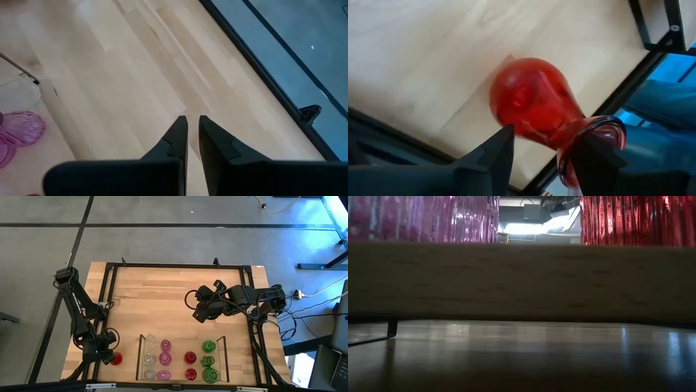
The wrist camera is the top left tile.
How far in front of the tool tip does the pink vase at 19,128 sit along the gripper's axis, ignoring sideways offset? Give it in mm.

Something like 133 millimetres.

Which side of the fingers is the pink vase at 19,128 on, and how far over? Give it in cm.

I'd say 24.2 centimetres left.

